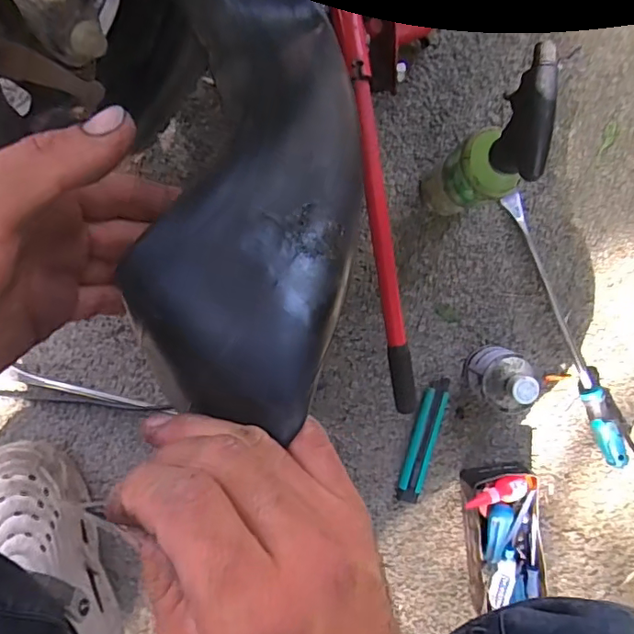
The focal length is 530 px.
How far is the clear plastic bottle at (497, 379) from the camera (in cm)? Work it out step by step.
Edges: (463, 379), (538, 379)
Actual size: about 8.3 cm
Size in the image = 538 - 463 = 75 px
Distance = focal length * actual size / size in the image = 530 * 8.3 / 75 = 58.7 cm
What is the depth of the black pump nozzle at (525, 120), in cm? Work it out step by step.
Edges: (547, 39), (513, 174)
Actual size: about 10.0 cm
Size in the image = sqrt((547 - 513)^2 + (174 - 39)^2) = 139 px
Distance = focal length * actual size / size in the image = 530 * 10.0 / 139 = 38.1 cm
